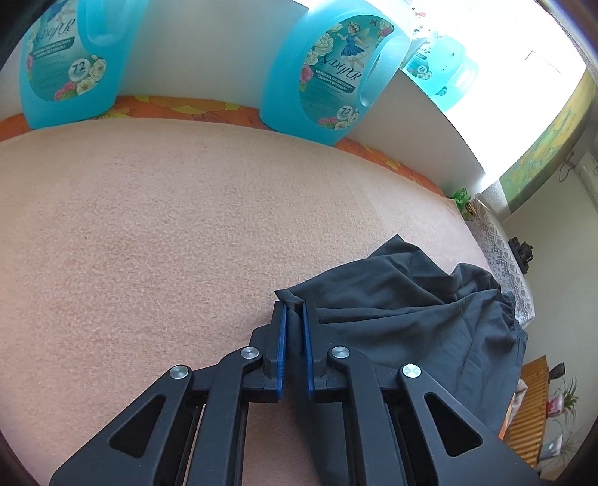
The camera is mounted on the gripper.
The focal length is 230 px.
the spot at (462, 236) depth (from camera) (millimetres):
467
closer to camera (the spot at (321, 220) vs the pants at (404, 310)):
pants at (404, 310)
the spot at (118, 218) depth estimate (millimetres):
114
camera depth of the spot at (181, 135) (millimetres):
182
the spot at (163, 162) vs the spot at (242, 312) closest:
spot at (242, 312)
